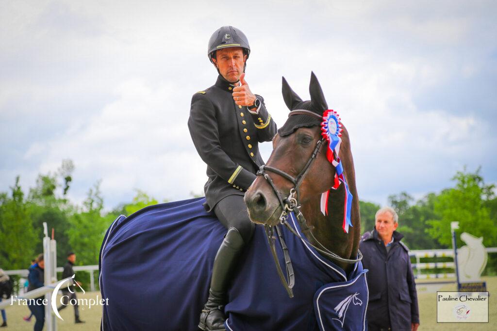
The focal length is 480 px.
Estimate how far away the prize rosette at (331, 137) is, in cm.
358.9
